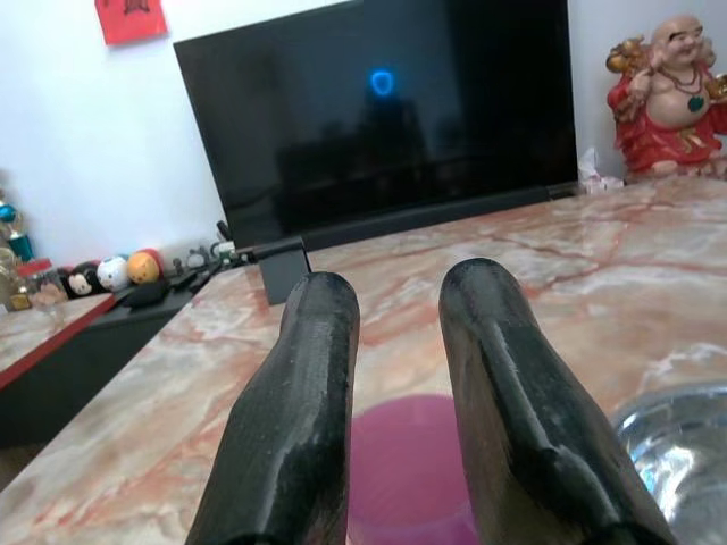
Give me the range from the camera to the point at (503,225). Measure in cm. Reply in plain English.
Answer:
Roughly 76.4cm.
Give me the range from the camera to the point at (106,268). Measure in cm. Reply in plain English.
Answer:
Roughly 155.5cm.
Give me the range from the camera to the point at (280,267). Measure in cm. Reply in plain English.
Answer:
Roughly 65.5cm.
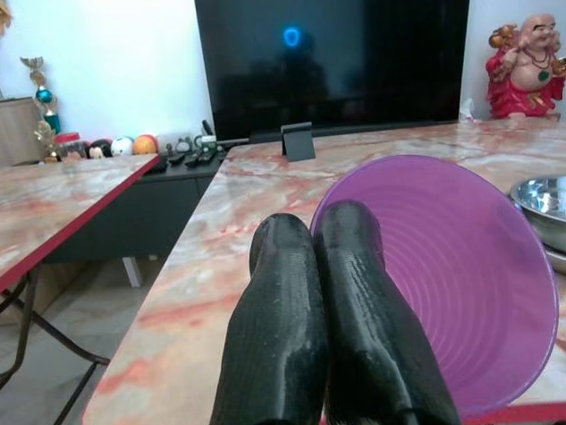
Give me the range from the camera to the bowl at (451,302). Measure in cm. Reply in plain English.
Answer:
Roughly 13.2cm.
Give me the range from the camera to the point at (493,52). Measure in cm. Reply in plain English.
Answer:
Roughly 154.3cm.
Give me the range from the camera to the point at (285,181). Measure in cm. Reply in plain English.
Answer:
Roughly 70.8cm.
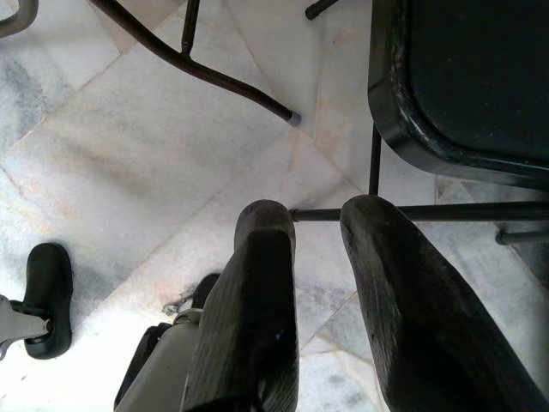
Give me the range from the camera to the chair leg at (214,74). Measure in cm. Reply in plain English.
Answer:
Roughly 55.5cm.
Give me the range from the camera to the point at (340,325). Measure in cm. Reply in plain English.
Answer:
Roughly 66.8cm.
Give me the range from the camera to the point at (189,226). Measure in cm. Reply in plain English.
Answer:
Roughly 65.2cm.
